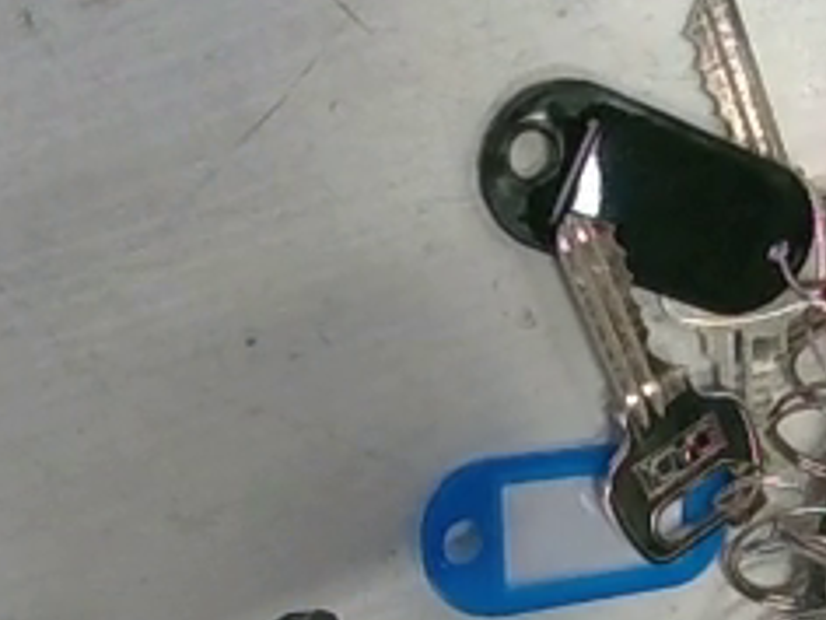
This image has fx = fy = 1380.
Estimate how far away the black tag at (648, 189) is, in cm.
17.7
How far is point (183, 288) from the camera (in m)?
0.161
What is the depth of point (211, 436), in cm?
16.8
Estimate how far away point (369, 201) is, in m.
0.167
